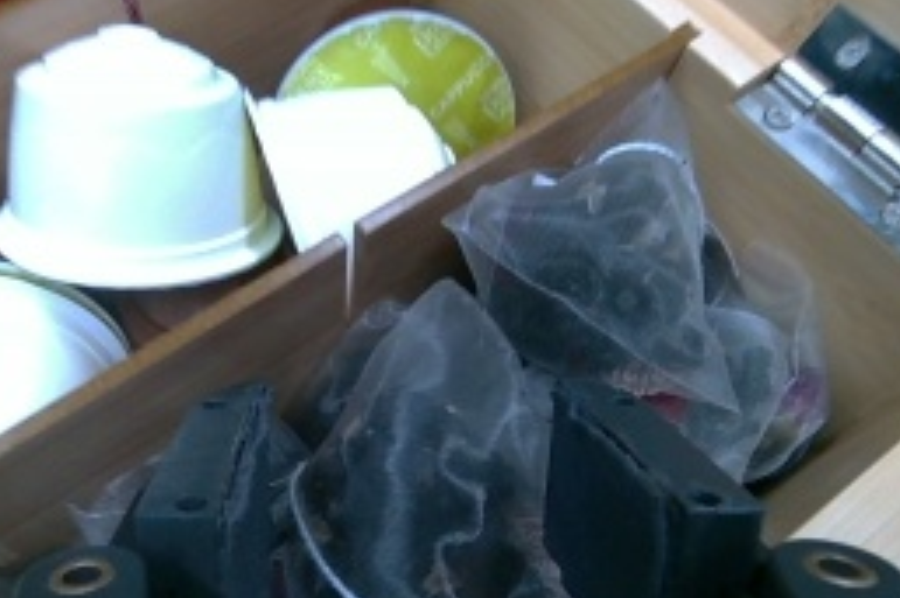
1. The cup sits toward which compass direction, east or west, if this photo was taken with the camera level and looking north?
west
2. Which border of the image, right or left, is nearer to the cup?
left
